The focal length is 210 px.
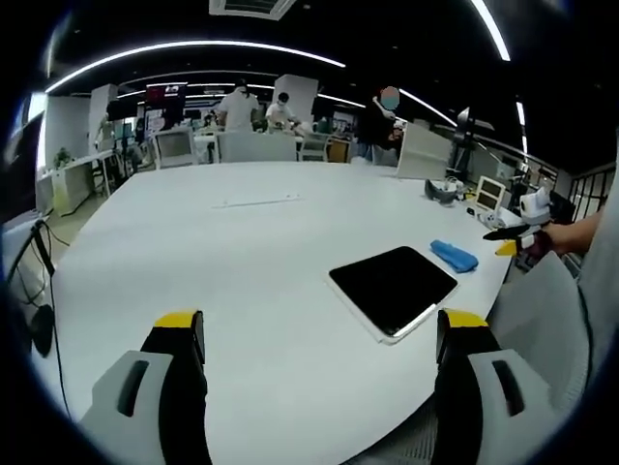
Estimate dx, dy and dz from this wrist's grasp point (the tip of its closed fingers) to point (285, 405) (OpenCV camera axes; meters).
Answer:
(-0.030, 0.127, 0.029)

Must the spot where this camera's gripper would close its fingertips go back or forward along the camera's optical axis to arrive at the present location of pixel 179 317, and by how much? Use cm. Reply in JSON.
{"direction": "back", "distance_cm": 4.1}

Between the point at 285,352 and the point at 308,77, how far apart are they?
5551mm

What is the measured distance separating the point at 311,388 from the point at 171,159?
209.5 cm

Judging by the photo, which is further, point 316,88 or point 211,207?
point 316,88

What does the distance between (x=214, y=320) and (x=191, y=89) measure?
18.976 ft

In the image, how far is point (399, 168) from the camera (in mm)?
1163

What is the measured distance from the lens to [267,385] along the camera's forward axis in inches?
6.77

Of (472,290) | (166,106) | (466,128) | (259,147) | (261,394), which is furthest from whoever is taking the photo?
(166,106)

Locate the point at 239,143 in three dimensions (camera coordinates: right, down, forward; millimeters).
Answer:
(-507, -576, 1176)

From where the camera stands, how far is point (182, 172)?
0.93 m

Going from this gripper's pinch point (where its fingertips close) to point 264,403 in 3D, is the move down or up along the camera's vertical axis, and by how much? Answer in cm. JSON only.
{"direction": "down", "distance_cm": 12.5}

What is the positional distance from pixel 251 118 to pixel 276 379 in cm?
253.4

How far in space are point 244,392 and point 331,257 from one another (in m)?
0.29

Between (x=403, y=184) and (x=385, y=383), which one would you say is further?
(x=403, y=184)

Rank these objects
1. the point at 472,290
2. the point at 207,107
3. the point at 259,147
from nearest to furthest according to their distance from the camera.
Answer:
the point at 472,290 < the point at 259,147 < the point at 207,107

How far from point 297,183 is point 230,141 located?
68.8 cm

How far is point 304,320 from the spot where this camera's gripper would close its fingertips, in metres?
0.15

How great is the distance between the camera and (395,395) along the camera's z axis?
0.542 ft

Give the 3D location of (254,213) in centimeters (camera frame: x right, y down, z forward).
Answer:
(-17.0, -5.2, 53.8)

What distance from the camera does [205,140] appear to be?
2260 millimetres

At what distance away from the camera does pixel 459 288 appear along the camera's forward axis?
33.7 cm

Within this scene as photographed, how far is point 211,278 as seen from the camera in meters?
0.30

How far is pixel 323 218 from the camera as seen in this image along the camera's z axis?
0.56 m

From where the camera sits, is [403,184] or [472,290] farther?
[403,184]

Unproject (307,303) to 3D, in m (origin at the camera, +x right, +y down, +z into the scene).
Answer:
(-0.015, 0.104, 0.289)

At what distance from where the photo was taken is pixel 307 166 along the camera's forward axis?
3.948 feet
